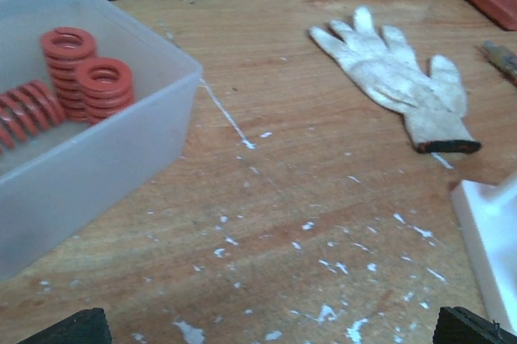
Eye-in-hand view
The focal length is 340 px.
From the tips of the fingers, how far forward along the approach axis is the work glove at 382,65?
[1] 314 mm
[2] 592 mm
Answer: [1] 314 mm
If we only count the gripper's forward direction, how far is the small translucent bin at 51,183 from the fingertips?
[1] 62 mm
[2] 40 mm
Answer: [1] 62 mm
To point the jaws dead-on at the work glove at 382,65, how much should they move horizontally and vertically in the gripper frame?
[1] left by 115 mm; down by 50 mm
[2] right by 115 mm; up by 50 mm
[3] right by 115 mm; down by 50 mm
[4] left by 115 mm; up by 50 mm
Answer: [2] right by 115 mm; up by 50 mm
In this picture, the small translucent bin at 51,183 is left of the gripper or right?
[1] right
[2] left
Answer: [2] left
